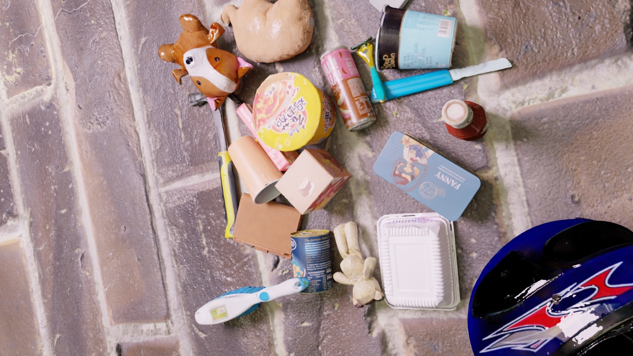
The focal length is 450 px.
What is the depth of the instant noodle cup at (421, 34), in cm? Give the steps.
Opposite edges: (376, 37), (456, 37)
Actual size ≈ 13.2 cm
Size in pixels = 456 − 376 = 80 px
Depth = focal length × actual size ÷ size in pixels = 450 × 13.2 ÷ 80 = 74.2 cm
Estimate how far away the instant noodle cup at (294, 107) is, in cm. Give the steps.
Opposite edges: (252, 111), (335, 111)
Actual size ≈ 15.3 cm
Size in pixels = 335 − 252 = 83 px
Depth = focal length × actual size ÷ size in pixels = 450 × 15.3 ÷ 83 = 83.0 cm
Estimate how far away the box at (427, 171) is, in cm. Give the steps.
Opposite edges: (382, 149), (469, 202)
Actual size ≈ 17.3 cm
Size in pixels = √((469 − 382)² + (202 − 149)²) = 102 px
Depth = focal length × actual size ÷ size in pixels = 450 × 17.3 ÷ 102 = 76.3 cm
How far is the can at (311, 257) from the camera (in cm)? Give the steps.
Opposite edges: (309, 230), (313, 293)
Actual size ≈ 12.1 cm
Size in pixels = √((313 − 309)² + (293 − 230)²) = 63 px
Depth = focal length × actual size ÷ size in pixels = 450 × 12.1 ÷ 63 = 86.4 cm
